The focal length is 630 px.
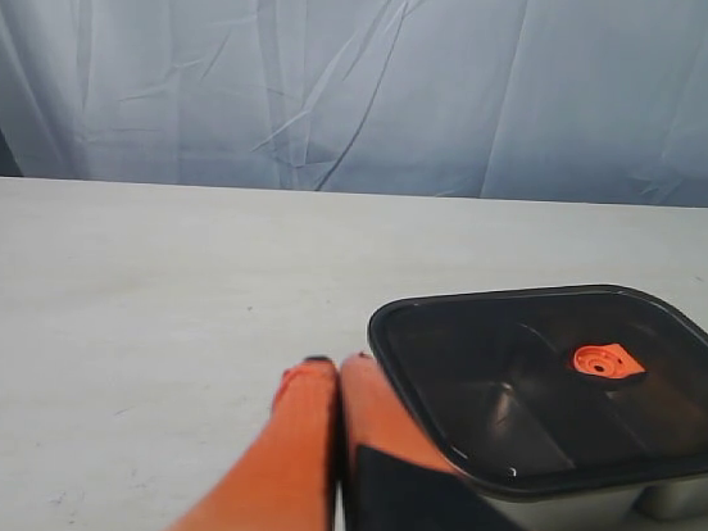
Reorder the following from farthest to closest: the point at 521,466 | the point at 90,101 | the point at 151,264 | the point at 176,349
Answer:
the point at 90,101, the point at 151,264, the point at 176,349, the point at 521,466

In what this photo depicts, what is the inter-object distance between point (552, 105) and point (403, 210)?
26.1 cm

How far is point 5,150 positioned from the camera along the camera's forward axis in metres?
0.741

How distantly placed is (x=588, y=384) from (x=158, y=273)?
1.087ft

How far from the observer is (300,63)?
0.724 meters

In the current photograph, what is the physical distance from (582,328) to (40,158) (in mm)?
638

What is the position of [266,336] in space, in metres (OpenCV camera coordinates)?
(-0.064, 0.052, 0.463)

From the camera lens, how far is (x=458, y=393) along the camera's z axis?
43.9 centimetres

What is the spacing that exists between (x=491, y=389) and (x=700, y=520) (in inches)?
5.37

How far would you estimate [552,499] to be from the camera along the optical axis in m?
0.291

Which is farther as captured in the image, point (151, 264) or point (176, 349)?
point (151, 264)

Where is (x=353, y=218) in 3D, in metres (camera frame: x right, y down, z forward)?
(-0.001, -0.049, 0.660)

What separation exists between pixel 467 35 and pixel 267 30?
0.764 ft

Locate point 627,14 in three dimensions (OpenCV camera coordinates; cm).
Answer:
(32.0, -29.4, 74.7)

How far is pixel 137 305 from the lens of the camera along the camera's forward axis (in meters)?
0.472

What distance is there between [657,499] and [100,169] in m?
0.651

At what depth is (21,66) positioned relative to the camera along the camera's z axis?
684 mm

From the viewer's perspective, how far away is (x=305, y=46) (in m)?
0.714

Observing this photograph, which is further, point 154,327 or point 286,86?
point 286,86

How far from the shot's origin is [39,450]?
1.135ft

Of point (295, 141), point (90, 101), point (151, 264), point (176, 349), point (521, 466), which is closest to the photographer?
point (521, 466)

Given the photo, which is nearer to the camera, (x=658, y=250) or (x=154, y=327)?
(x=154, y=327)

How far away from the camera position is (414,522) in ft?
0.223
